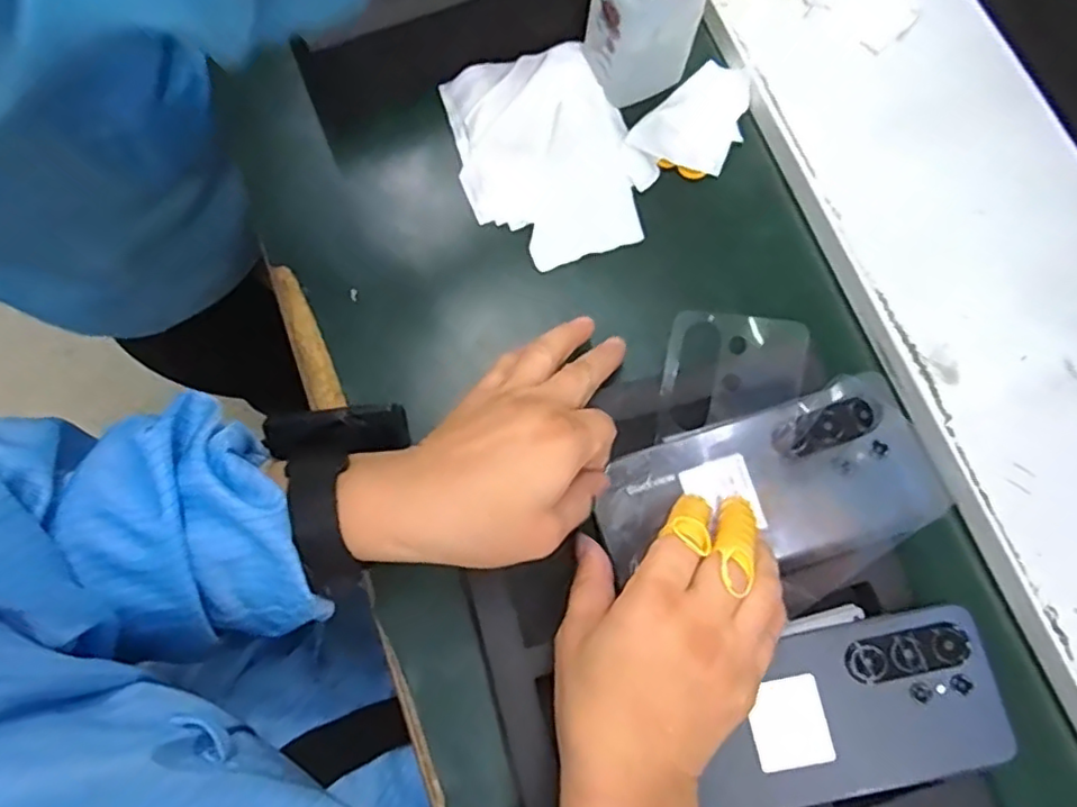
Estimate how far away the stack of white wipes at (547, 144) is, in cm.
44.4
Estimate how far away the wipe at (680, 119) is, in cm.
45.1
